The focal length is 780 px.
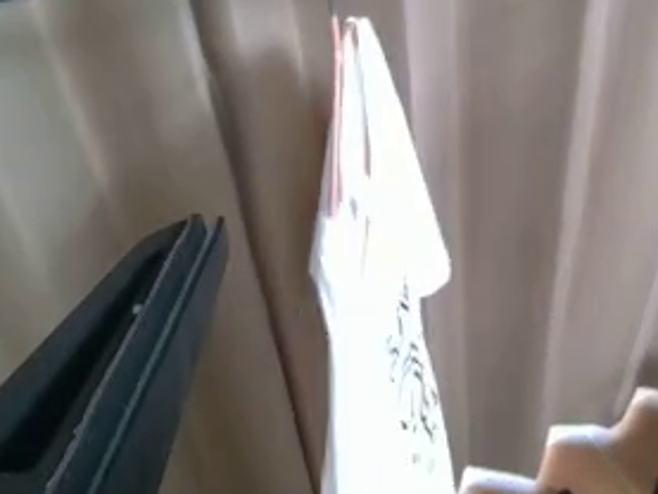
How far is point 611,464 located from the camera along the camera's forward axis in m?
1.323

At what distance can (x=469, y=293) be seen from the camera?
0.951 m

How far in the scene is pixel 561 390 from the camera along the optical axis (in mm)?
1182

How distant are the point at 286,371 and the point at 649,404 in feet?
2.595

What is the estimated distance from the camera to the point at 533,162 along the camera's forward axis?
2.794ft

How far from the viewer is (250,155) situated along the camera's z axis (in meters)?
0.722

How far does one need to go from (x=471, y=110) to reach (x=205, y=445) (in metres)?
0.512

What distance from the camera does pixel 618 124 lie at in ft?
2.808

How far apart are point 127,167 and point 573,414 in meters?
0.875

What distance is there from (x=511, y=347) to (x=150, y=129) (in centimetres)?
60.0

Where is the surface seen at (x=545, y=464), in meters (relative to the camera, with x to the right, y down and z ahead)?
(0.393, 0.394, 1.344)

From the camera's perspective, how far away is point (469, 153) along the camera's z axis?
2.671 ft

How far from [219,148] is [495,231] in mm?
356

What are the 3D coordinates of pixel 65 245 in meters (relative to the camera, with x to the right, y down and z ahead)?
(-0.229, -0.001, 0.728)

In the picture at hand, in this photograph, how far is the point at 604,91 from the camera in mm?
817

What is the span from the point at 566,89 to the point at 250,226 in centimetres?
36.0

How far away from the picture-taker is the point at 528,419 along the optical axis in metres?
1.199

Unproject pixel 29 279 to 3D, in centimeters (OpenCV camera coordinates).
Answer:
(-26.2, 2.9, 73.6)
